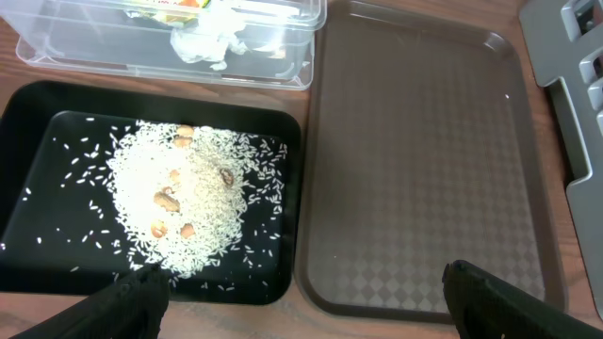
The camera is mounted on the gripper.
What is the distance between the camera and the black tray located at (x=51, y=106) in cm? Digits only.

31.2

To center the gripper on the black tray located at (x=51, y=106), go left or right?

left

